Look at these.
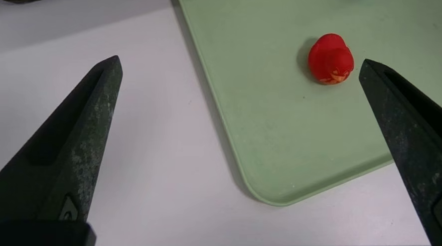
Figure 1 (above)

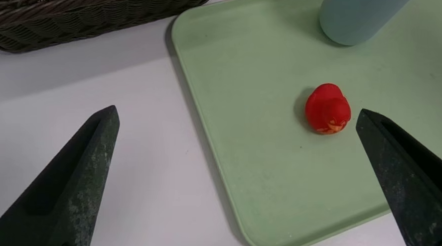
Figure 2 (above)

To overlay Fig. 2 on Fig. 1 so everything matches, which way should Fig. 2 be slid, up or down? up
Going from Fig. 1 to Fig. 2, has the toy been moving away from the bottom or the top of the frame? the top
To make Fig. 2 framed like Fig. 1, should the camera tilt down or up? down
